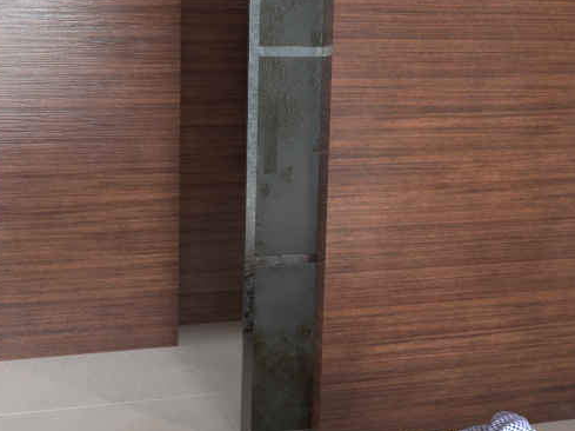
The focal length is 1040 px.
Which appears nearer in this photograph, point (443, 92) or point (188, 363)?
point (443, 92)

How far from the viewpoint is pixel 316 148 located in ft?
12.1

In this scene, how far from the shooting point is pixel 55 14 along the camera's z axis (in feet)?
14.4

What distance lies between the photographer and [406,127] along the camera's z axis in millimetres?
3674

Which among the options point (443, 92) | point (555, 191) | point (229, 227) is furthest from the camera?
point (229, 227)

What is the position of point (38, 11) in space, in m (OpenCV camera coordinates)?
(-1.06, -0.86, 4.36)

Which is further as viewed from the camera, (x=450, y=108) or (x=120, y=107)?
(x=120, y=107)

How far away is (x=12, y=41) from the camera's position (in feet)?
14.3

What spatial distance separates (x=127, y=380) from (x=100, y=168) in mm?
934

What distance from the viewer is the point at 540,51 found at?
12.4 ft

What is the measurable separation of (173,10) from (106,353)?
5.19 ft

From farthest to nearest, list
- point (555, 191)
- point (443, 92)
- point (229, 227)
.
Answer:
point (229, 227)
point (555, 191)
point (443, 92)

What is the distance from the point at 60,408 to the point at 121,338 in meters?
0.70

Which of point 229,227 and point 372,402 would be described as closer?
point 372,402

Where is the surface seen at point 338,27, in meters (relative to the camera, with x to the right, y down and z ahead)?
(0.17, -0.64, 3.51)

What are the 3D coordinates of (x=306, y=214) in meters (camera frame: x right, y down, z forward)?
(0.07, 0.00, 3.72)

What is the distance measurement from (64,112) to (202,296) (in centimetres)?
123

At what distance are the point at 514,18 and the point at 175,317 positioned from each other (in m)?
2.11

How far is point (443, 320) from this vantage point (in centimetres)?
389

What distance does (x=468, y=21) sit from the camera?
3.67 metres

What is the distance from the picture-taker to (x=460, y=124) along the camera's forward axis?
12.3ft

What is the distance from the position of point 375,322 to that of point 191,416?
856mm

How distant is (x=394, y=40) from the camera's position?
359cm
